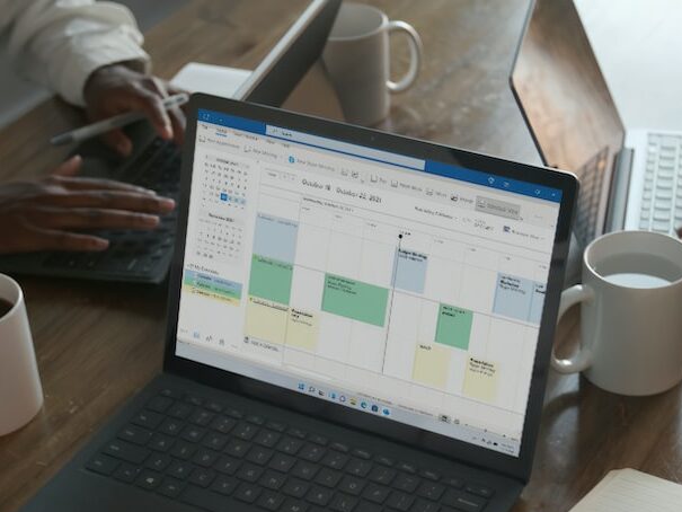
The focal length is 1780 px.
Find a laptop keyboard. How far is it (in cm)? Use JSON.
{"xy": [295, 484], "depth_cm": 121.3}
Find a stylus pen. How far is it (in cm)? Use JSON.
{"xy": [113, 123], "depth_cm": 159.0}
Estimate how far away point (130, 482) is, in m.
1.225
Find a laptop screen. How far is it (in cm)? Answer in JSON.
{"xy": [365, 279], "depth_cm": 121.9}
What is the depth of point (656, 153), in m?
1.567
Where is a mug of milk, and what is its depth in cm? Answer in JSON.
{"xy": [632, 312], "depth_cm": 126.5}
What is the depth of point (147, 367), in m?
1.346
